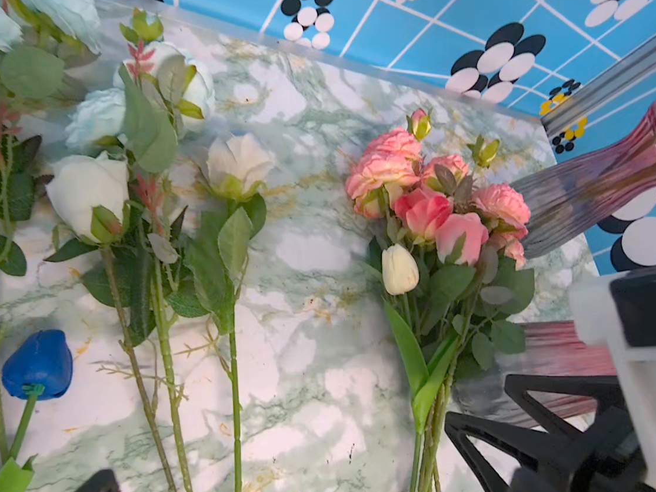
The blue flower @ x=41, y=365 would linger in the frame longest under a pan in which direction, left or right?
left
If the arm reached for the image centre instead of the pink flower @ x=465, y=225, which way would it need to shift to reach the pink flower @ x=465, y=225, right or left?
right
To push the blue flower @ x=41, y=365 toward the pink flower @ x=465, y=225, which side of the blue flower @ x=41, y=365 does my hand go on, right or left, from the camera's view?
left
